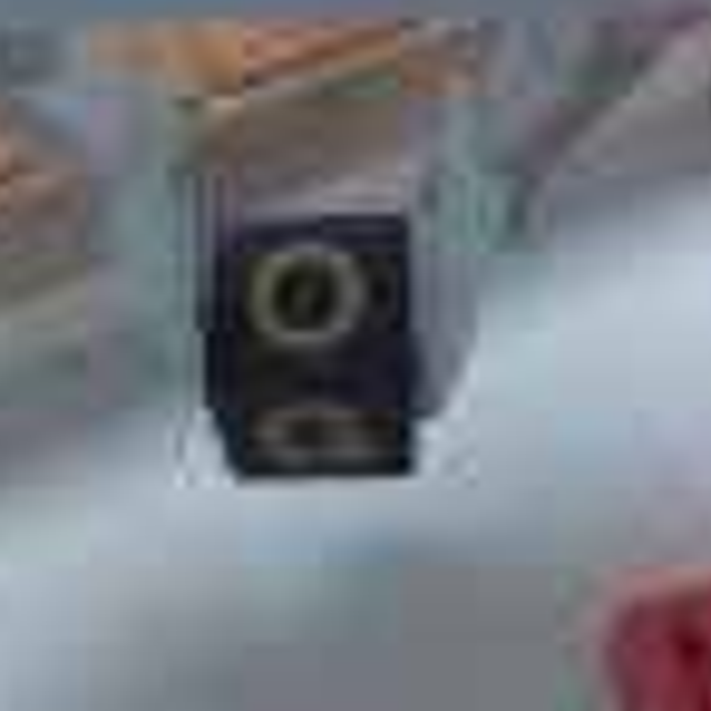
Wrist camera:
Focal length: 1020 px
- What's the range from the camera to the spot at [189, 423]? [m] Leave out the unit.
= 0.291
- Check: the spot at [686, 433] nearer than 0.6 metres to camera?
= yes
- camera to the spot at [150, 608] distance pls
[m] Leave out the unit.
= 0.268
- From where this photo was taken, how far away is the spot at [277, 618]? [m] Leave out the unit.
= 0.262
